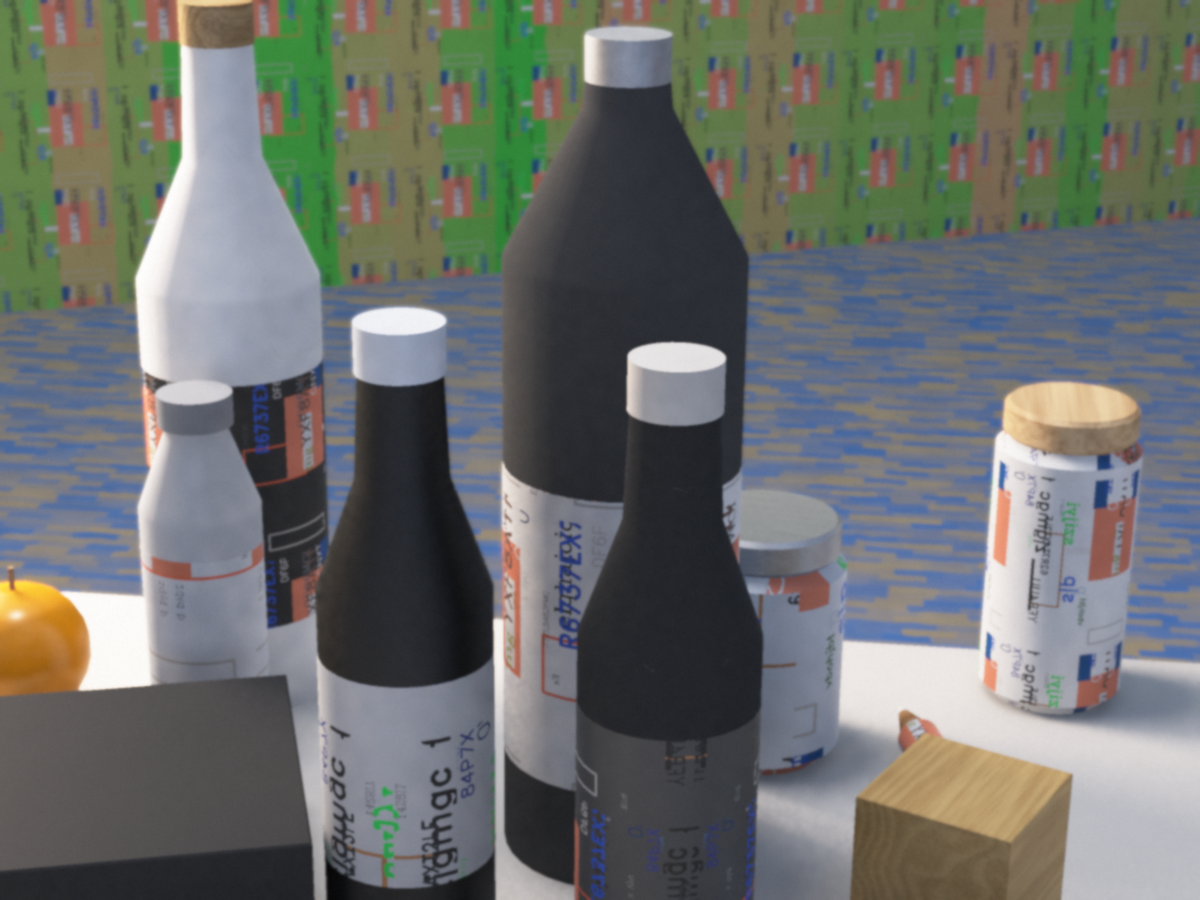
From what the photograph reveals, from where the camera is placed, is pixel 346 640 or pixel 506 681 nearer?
pixel 346 640

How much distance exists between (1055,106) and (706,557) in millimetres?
3818

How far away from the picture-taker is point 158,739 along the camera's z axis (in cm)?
80.9

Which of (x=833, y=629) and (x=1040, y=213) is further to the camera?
(x=1040, y=213)

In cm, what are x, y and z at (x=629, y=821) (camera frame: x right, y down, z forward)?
(0.9, 11.8, 69.7)

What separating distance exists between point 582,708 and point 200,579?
0.758ft

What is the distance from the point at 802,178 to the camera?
4.198m

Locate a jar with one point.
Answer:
(1060, 547)

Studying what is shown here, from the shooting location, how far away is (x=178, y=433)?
86.1 cm

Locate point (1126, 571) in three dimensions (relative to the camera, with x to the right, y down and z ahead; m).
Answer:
(0.227, 0.052, 0.944)

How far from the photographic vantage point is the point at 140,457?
10.202ft

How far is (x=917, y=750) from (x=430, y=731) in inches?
7.46

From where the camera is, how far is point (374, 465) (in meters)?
0.709

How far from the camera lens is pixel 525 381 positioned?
2.522ft

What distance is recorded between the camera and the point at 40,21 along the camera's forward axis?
364.2 cm

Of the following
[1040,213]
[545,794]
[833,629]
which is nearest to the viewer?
[545,794]

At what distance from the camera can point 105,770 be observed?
0.786 metres

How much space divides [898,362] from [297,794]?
2.871 meters
